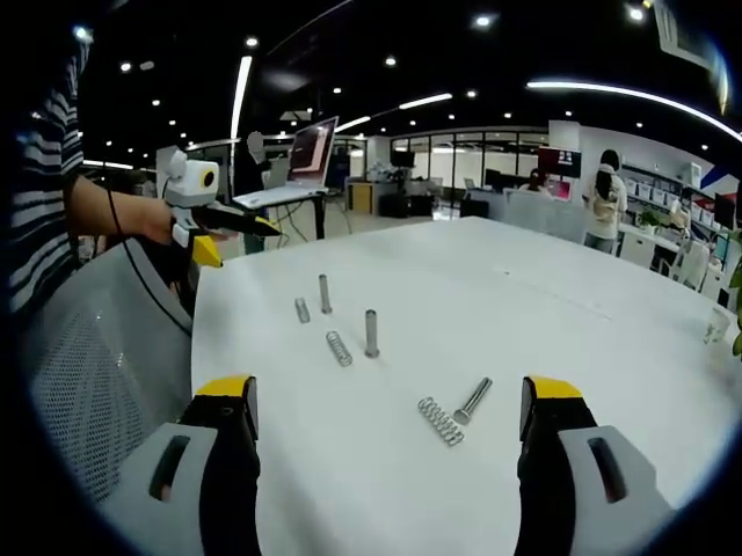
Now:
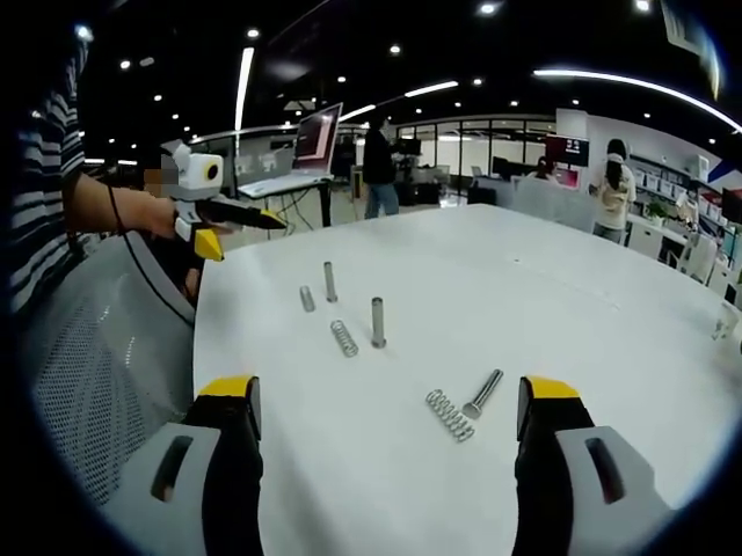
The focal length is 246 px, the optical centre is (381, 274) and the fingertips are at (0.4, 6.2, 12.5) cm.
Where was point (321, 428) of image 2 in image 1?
[317, 433]
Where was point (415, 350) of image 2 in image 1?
[407, 360]
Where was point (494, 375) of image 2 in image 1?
[483, 383]
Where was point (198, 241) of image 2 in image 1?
[197, 247]
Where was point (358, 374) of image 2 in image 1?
[352, 383]
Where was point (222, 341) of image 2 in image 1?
[217, 350]
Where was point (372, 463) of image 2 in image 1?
[366, 467]
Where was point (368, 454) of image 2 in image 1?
[362, 458]
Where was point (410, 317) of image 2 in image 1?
[403, 329]
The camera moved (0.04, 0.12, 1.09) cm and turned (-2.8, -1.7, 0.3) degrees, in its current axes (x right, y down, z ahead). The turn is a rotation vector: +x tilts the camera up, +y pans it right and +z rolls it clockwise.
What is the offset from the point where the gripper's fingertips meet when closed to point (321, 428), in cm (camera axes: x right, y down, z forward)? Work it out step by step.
Match in image 1: (317, 433)
Lens distortion: too large to triangulate
Estimated depth ≈ 16.8 cm
Right of the camera ≈ -4.9 cm
Down from the camera ≈ 12.6 cm
From the fingertips = (right, down, depth) - fingertips = (-4.9, 12.6, 16.8) - (0.4, 6.2, 12.5) = (-5.3, 6.4, 4.3) cm
Is that point where the fingertips would close? no
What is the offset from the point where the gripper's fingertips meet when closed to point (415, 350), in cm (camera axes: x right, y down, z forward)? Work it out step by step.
Match in image 1: (407, 360)
Lens distortion: small
Corrected for the turn = (407, 360) rotated by (2.8, 1.7, -0.3) degrees = (414, 347)
Disparity in y = 347 - 350 = -3 px, too small to triangulate
Estimated depth ≈ 25.6 cm
Right of the camera ≈ 3.7 cm
Down from the camera ≈ 8.3 cm
From the fingertips = (right, down, depth) - fingertips = (3.7, 8.3, 25.6) - (0.4, 6.2, 12.5) = (3.3, 2.1, 13.1) cm
Is that point where the fingertips would close? no
